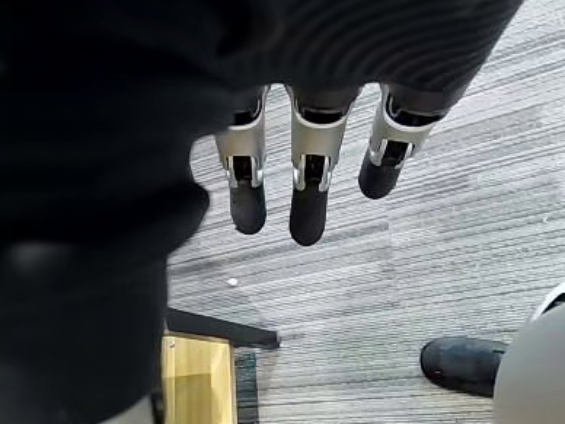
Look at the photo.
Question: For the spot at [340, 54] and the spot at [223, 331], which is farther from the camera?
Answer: spot at [223, 331]

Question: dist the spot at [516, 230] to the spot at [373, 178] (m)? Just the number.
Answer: 0.457

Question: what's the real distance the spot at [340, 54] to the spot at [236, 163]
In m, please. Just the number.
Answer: 0.069

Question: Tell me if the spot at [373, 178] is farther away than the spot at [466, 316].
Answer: No

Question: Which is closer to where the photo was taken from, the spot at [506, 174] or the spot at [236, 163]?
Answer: spot at [236, 163]

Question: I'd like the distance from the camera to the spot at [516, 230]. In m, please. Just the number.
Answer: 0.550

